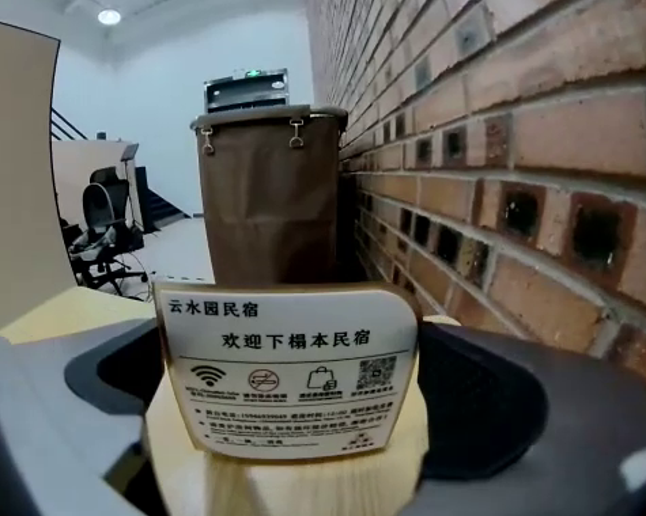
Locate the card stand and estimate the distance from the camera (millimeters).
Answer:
(286, 386), 87 millimeters

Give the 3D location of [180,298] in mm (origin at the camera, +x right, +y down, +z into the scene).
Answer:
(-59, 19, 74)

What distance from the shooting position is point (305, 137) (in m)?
0.42

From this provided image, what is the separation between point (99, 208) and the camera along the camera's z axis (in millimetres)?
1170

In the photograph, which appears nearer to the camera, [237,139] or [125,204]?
[237,139]

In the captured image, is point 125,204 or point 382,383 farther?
point 125,204

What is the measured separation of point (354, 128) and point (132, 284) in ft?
7.12

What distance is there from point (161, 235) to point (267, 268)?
142.52 inches

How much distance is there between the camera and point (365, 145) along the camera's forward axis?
0.58 meters

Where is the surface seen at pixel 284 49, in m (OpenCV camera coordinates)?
(-0.649, -4.390, 2.960)

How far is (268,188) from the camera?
462 mm

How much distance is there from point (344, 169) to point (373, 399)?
994mm

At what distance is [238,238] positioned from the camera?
1.658ft

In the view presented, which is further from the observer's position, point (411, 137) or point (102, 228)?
point (102, 228)

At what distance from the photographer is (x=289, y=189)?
46.8cm

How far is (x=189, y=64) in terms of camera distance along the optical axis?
2784 millimetres

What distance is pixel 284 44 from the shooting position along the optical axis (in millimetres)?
2900

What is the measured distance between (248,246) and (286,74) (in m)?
4.69
